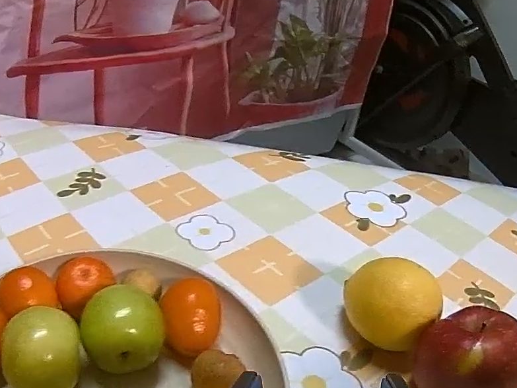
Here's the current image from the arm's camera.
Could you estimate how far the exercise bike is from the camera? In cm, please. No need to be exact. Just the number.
132
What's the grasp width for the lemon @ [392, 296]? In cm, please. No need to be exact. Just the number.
5
